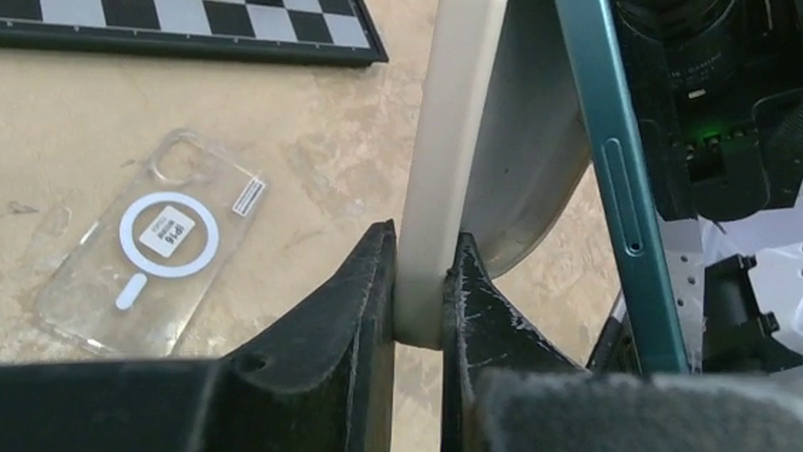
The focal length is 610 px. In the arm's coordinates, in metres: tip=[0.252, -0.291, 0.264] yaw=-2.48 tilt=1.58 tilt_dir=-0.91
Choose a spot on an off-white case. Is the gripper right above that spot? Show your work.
Off-white case: pixel (453, 77)
Going straight down, the gripper lands at: (420, 241)
Offset right in the picture ≈ -0.022 m (measured parallel to the ground, though from here the point appears right of the landing spot)
Offset up in the picture ≈ -0.003 m
Picture right, in the arm's axes = (cos(yaw), sin(yaw)) = (cos(-2.48), sin(-2.48)) = (-0.789, -0.614)
Picture up, in the arm's axes = (-sin(yaw), cos(yaw)) = (0.614, -0.789)
Move = offset right · picture right + offset up · picture up = -0.022 · (-0.789, -0.614) + (-0.003) · (0.614, -0.789) = (0.016, 0.016) m
Target = tip + move = (0.252, -0.291) + (0.016, 0.016) = (0.268, -0.275) m
Length of the move = √(0.016² + 0.016²) = 0.023 m
Lined up (within 0.02 m)? 0.023 ≥ 0.02, so no
